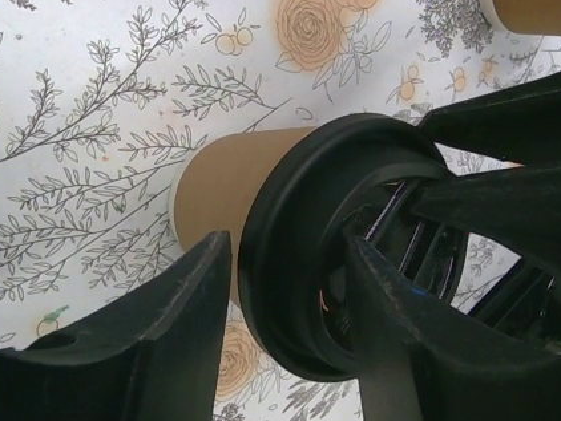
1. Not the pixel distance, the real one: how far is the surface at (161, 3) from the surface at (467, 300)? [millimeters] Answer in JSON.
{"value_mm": 286}
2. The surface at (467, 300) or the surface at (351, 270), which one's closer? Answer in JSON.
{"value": "surface at (351, 270)"}
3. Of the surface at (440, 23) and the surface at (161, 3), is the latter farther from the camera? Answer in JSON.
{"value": false}
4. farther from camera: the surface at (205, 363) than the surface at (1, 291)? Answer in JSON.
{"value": false}
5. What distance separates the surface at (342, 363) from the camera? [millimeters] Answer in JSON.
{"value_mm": 152}
